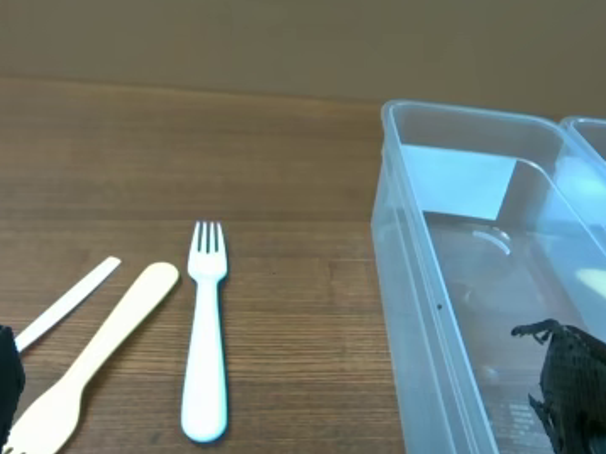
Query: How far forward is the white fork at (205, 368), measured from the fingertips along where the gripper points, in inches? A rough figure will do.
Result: 6 in forward.
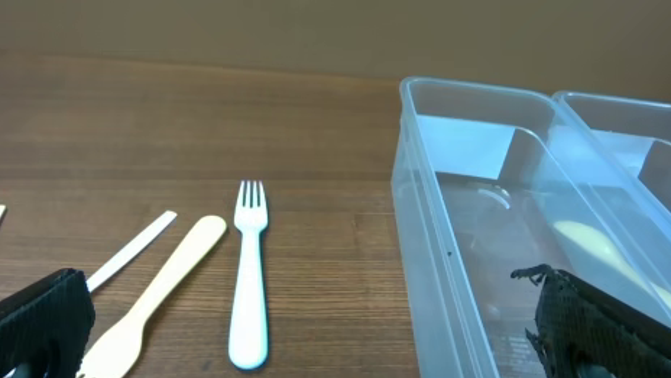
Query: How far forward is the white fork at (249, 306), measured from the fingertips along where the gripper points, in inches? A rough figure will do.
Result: 6 in forward.
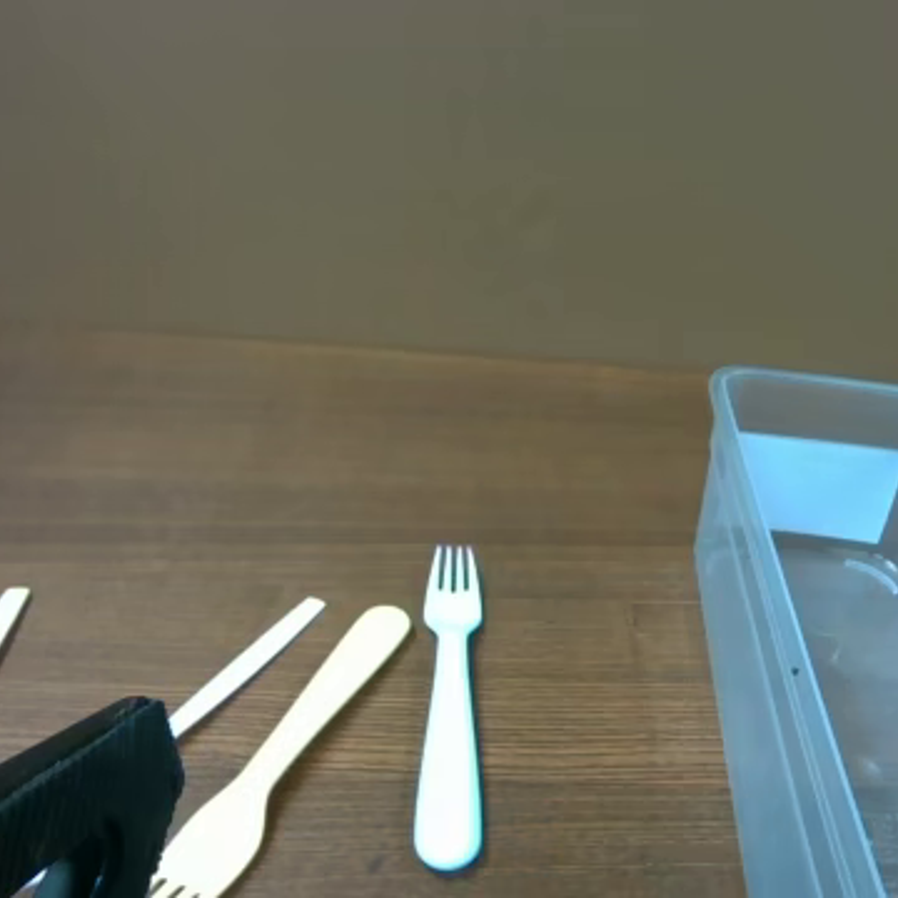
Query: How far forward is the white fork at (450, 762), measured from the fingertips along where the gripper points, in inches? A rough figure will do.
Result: 6 in forward.
